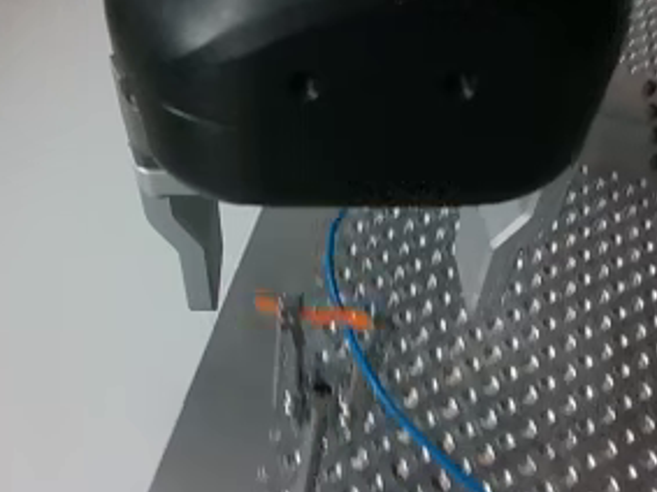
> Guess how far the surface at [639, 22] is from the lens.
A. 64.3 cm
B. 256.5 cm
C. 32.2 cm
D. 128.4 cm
A. 64.3 cm
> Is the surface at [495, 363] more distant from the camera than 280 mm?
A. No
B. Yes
B. Yes
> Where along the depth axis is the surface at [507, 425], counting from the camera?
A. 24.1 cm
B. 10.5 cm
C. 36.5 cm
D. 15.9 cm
C. 36.5 cm
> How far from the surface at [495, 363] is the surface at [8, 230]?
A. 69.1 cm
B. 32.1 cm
B. 32.1 cm
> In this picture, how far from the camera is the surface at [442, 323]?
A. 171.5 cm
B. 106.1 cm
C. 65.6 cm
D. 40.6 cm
D. 40.6 cm
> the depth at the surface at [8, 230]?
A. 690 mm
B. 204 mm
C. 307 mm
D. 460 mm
D. 460 mm
